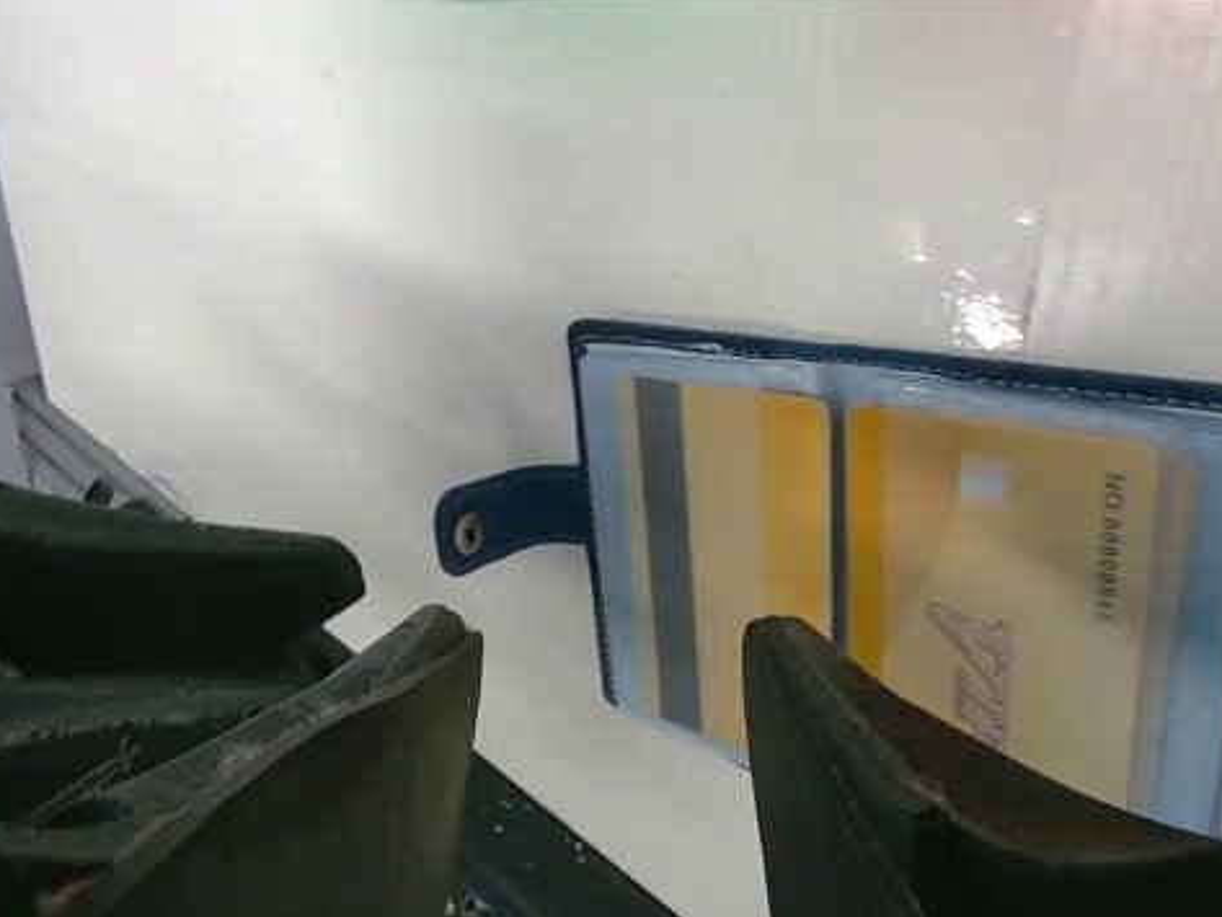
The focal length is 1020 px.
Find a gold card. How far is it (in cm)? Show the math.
Pixel: (1001, 538)
Endpoints: (849, 584), (1146, 625)
Size in pixels = √((1146 - 849)² + (625 - 584)²) = 300 px
Actual size ≈ 5.3 cm
Depth = focal length · actual size / size in pixels = 1020 · 5.3 / 300 = 18.0 cm
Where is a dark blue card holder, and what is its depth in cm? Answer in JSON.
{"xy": [507, 512], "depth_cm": 25.1}
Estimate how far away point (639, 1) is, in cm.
20.3
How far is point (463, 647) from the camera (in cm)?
13.5
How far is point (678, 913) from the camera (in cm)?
28.7
